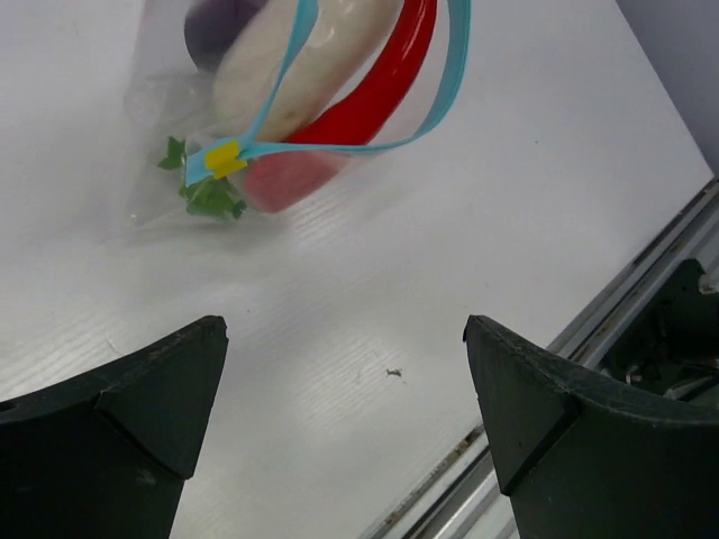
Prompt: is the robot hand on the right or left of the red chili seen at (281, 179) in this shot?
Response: right

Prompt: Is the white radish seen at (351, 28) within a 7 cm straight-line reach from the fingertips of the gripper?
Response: nope

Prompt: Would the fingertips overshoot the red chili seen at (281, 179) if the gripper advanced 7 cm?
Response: nope

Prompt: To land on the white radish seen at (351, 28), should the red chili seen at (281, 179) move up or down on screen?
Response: up

